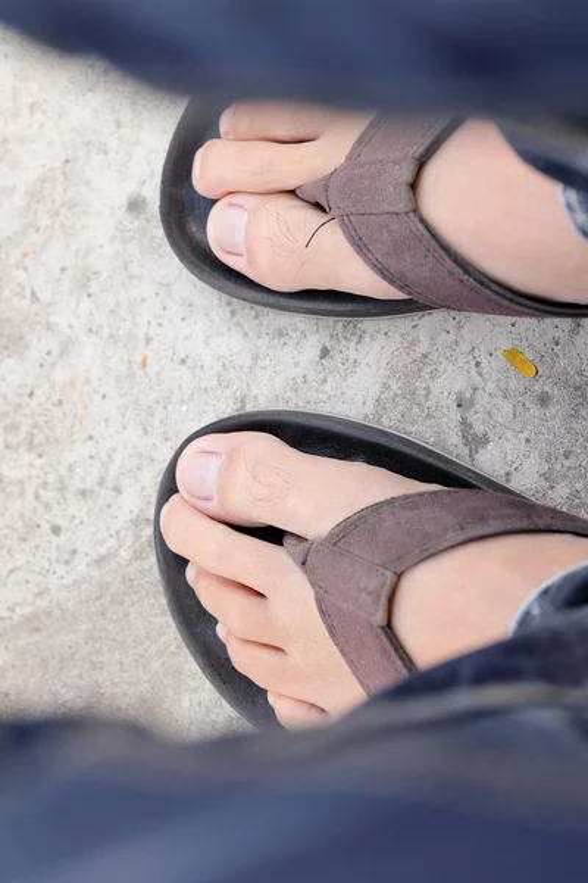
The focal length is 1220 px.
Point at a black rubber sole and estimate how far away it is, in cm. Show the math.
Location: (305, 440)
Opposite edges: (184, 640), (375, 428)
Apparent size = √((375 - 184)² + (640 - 428)²) = 285 px
Real size ≈ 9.1 cm
Depth = focal length × real size / apparent size = 1220 × 9.1 / 285 = 39.0 cm
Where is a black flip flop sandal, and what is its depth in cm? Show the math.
Location: (216, 272)
Opposite edges: (163, 172), (381, 317)
Apparent size = √((381 - 163)² + (317 - 172)²) = 262 px
Real size ≈ 8.3 cm
Depth = focal length × real size / apparent size = 1220 × 8.3 / 262 = 38.6 cm
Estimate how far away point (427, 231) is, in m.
0.336
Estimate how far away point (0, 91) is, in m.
0.391
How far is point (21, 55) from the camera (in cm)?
39.2
